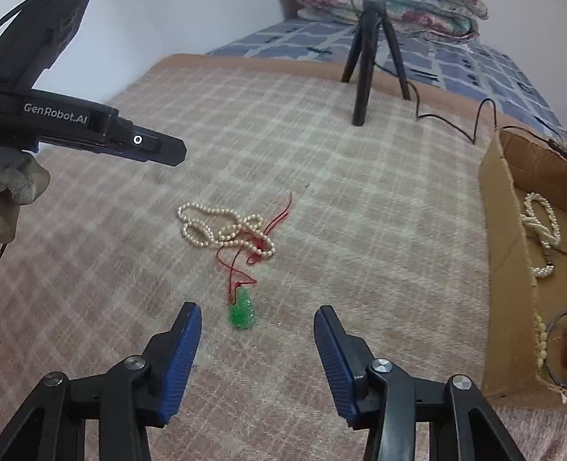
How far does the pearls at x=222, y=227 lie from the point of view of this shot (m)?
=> 0.241 metres.
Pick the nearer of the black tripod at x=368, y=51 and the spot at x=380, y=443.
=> The spot at x=380, y=443.
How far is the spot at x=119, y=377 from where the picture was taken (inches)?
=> 2.4 inches.
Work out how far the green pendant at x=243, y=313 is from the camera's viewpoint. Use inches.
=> 7.5 inches.
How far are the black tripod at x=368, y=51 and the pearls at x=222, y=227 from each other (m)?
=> 0.287 metres.
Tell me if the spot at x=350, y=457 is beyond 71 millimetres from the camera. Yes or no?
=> Yes.
